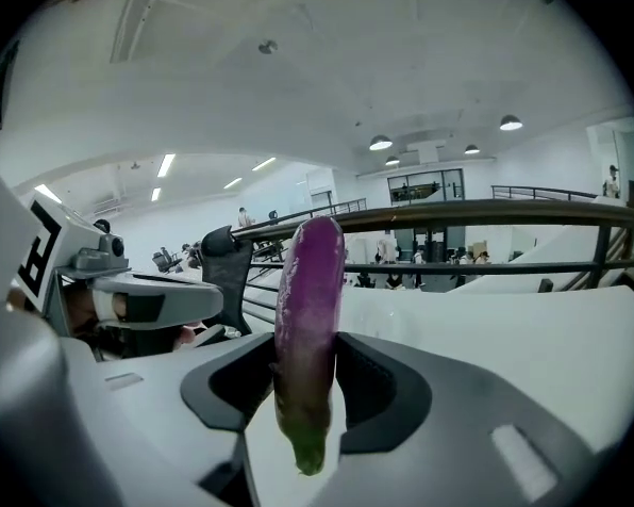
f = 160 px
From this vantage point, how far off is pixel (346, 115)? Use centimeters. 268.0
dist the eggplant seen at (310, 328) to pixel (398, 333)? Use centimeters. 31.3
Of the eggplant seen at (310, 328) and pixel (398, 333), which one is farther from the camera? pixel (398, 333)
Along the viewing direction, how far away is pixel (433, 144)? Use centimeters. 382.5
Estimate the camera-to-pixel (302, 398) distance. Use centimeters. 7.8
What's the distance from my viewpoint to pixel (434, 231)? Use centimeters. 577.6
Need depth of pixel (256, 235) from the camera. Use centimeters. 82.5
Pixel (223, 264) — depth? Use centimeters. 86.2
